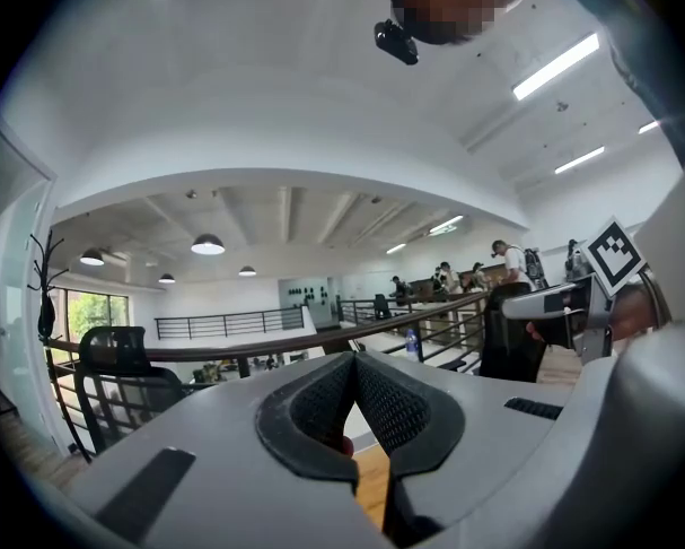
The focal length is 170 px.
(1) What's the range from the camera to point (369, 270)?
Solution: 6.93 metres
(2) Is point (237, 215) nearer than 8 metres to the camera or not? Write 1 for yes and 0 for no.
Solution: 1
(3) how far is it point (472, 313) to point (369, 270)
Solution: 4.98 metres
